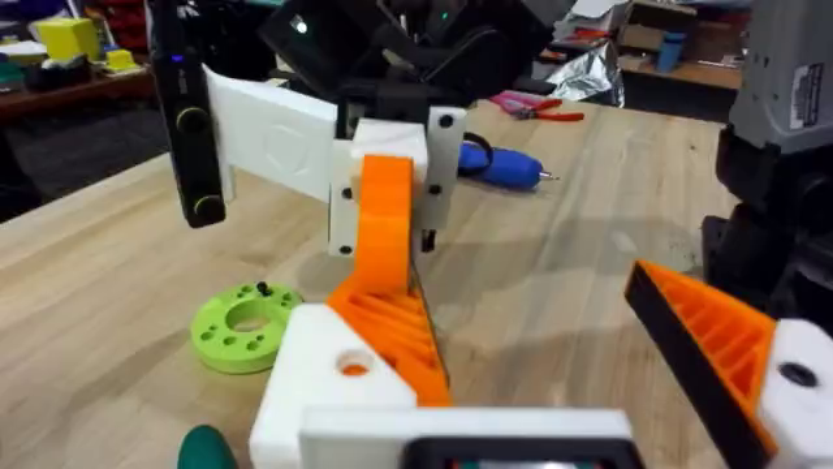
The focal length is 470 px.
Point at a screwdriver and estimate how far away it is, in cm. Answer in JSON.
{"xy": [516, 173], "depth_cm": 58.4}
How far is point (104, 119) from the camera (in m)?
2.912
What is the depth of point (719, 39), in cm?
175.0
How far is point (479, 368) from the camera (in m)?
0.365
